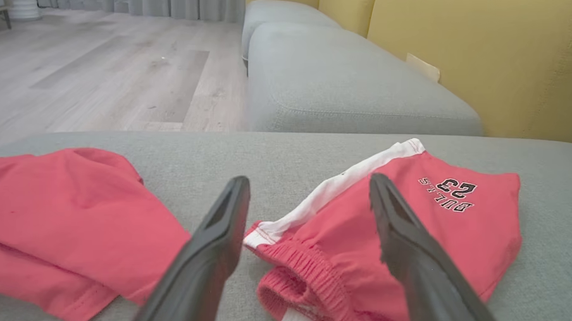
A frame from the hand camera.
Between the spot at pixel (240, 65) and the spot at pixel (104, 302), what's closest to the camera?
A: the spot at pixel (104, 302)
B: the spot at pixel (240, 65)
A: the spot at pixel (104, 302)

For the log: distance between the spot at pixel (1, 190) and the spot at pixel (67, 317)?
A: 0.091 m
B: 0.131 m
B: 0.131 m

Which sits closer to the camera, the spot at pixel (24, 320) or the spot at pixel (1, 190), in this frame?
A: the spot at pixel (1, 190)
B: the spot at pixel (24, 320)
B: the spot at pixel (24, 320)

Check whether the distance from the camera to the spot at pixel (201, 93) is below 3 m.
A: No
B: Yes
B: Yes

What's the straight distance from the spot at pixel (240, 65) over to the spot at pixel (24, 320)?
A: 1.248 m
B: 2.039 m
C: 0.467 m
D: 0.763 m
B: 2.039 m

